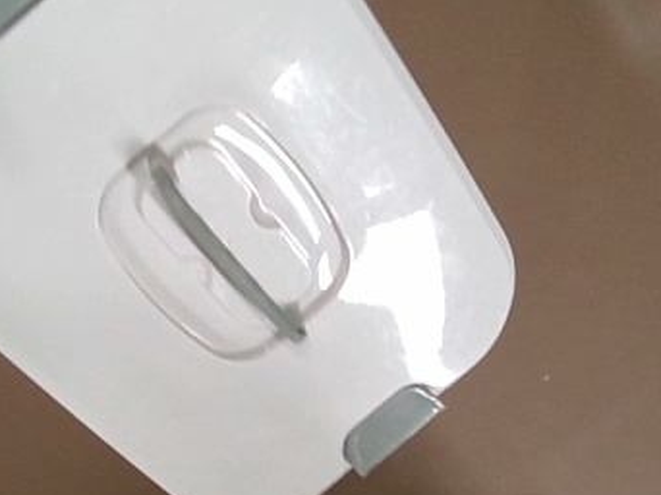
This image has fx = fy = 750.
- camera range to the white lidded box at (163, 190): 34.5 centimeters
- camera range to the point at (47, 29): 30.8 centimeters
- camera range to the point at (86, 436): 53.4 centimeters
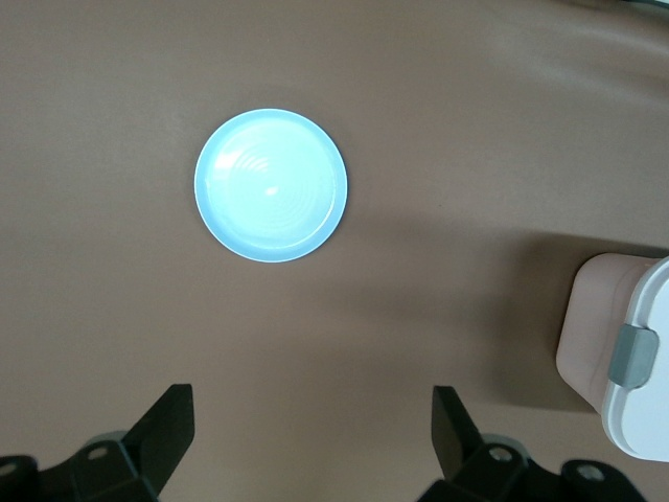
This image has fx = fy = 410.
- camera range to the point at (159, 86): 48.2 centimeters
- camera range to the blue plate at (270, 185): 50.6 centimeters
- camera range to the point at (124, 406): 54.4 centimeters
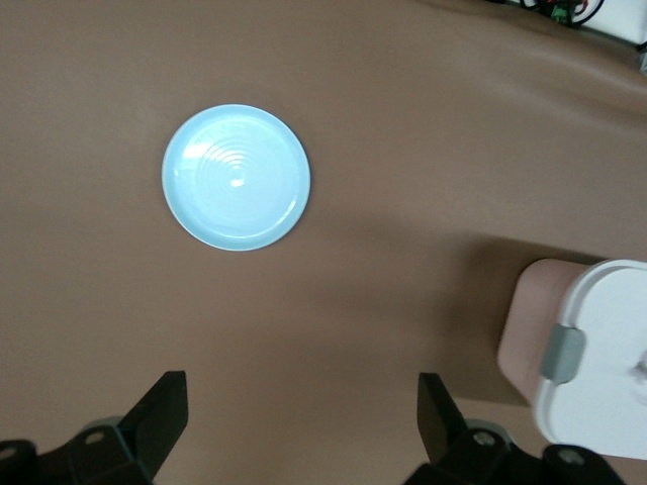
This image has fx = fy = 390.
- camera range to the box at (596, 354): 44.4 centimeters
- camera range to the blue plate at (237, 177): 51.3 centimeters
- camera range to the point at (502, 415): 62.3 centimeters
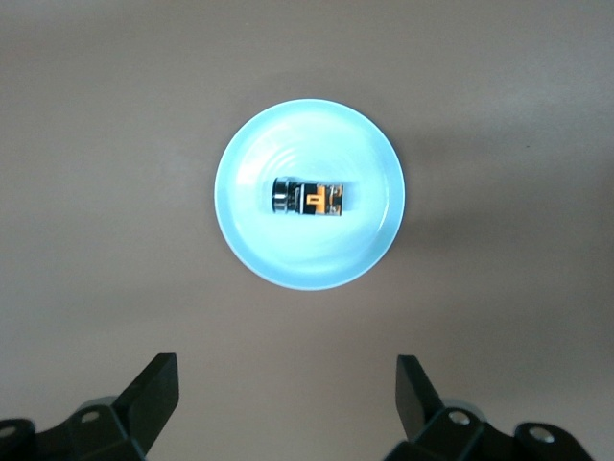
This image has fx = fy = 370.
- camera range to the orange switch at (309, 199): 34.4 centimeters
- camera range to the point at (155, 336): 41.9 centimeters
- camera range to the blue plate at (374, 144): 35.5 centimeters
